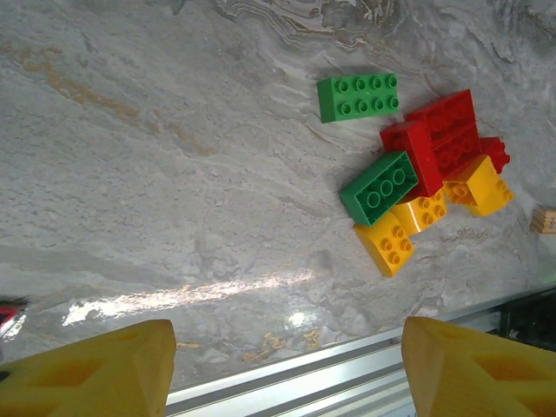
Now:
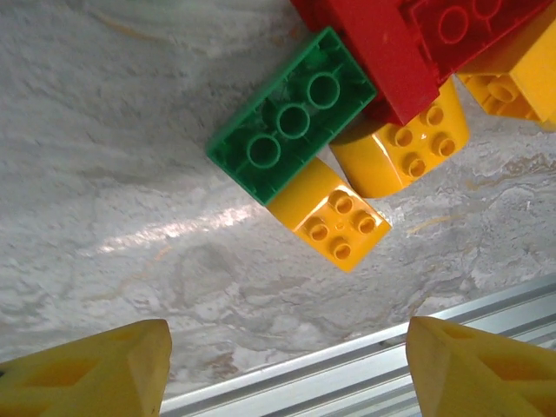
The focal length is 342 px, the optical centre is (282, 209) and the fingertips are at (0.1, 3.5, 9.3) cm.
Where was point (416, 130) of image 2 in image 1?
[431, 201]
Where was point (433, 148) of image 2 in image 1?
[435, 212]
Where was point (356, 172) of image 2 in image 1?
[401, 219]
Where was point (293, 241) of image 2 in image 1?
[363, 256]
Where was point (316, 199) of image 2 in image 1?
[388, 228]
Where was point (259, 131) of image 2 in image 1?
[373, 190]
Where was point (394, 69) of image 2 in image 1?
[429, 172]
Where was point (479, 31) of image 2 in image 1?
[453, 164]
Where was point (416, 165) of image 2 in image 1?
[429, 219]
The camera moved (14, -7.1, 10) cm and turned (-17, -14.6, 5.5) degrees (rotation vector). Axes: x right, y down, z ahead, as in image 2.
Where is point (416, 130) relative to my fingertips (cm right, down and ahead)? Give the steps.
Same point in image 1: (431, 201)
Lens distortion: small
Without the rotation = (431, 201) rotated by (17, 14.6, -5.5) degrees = (559, 61)
Disparity in x = 559 − 416 = 143 px
Pixels from centre = 559 − 282 = 277 px
Depth = (focal length × move right − pixels from centre × move ahead) / disparity = (342 × 14 − 277 × 10) / 143 = (4788 − 2770) / 143 = 2018 / 143 = 14.1 cm
Right of the camera = (x − centre x) × depth / focal length = (416 − 282) × 14.1 / 342 = 5.5 cm
Down from the camera = (y − centre y) × depth / focal length = (130 − 209) × 14.1 / 342 = -3.3 cm
Offset = (right, down, depth) − fingertips = (5.5, -3.3, 14.1) − (0.1, 3.5, 9.3) = (5.4, -6.8, 4.8) cm
Between the fingers? no
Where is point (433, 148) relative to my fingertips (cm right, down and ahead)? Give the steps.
Same point in image 1: (435, 212)
Lens distortion: small
Without the rotation = (435, 212) rotated by (17, 14.6, -5.5) degrees = (563, 75)
Disparity in x = 563 − 433 = 130 px
Pixels from centre = 563 − 282 = 281 px
Depth = (focal length × move right − pixels from centre × move ahead) / disparity = (342 × 14 − 281 × 10) / 130 = (4788 − 2810) / 130 = 1978 / 130 = 15.2 cm
Right of the camera = (x − centre x) × depth / focal length = (433 − 282) × 15.2 / 342 = 6.7 cm
Down from the camera = (y − centre y) × depth / focal length = (148 − 209) × 15.2 / 342 = -2.7 cm
Offset = (right, down, depth) − fingertips = (6.7, -2.7, 15.2) − (0.1, 3.5, 9.3) = (6.6, -6.2, 5.9) cm
Between the fingers? no
